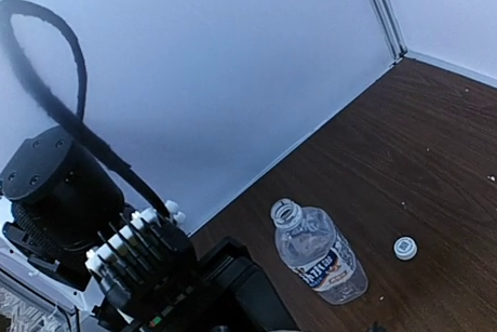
Q: Find the bottle in the image. Is the white cap at <406, 247> to the right or left of it?
A. right
B. left
A: A.
Q: I'm curious, is the bottle wider than 4 cm?
A. No
B. Yes
A: B.
